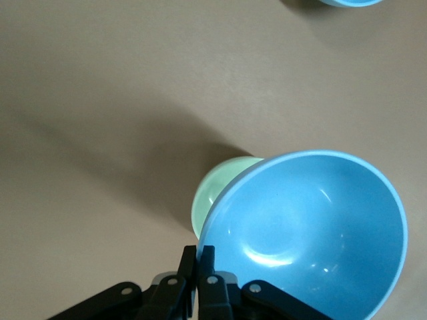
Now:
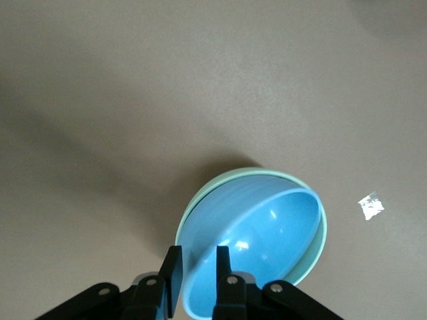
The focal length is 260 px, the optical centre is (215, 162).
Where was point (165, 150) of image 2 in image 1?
[176, 151]
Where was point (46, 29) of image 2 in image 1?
[82, 72]
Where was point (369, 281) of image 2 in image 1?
hidden
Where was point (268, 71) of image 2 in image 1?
[248, 84]
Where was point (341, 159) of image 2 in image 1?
[311, 143]
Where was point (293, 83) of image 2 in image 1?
[267, 90]
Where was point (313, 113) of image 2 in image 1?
[286, 111]
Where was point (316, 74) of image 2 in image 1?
[285, 81]
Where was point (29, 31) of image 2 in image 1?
[70, 75]
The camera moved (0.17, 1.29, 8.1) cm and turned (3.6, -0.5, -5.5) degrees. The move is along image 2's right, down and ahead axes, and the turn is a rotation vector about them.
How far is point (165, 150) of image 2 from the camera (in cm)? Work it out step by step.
Same point in image 1: (176, 151)
Lens distortion: small
Corrected for the turn = (176, 151) rotated by (-3.6, 0.5, 5.5) degrees = (179, 164)
Disparity in x = 179 - 165 = 14 px
Pixels from centre = 179 - 215 = -36 px
Depth = (focal length * move right - pixels from centre * move ahead) / disparity = (260 * 0.17 - (-36) * 8.1) / 14 = (44.2 - (-291.6)) / 14 = 335.8 / 14 = 24.0 cm
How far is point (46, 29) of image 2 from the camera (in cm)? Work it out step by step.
Same point in image 1: (82, 72)
Lens distortion: small
Corrected for the turn = (82, 72) rotated by (-3.6, 0.5, 5.5) degrees = (96, 78)
Disparity in x = 96 - 46 = 50 px
Pixels from centre = 96 - 215 = -119 px
Depth = (focal length * move right - pixels from centre * move ahead) / disparity = (260 * 0.17 - (-119) * 8.1) / 50 = (44.2 - (-963.9)) / 50 = 1008.1 / 50 = 20.2 cm
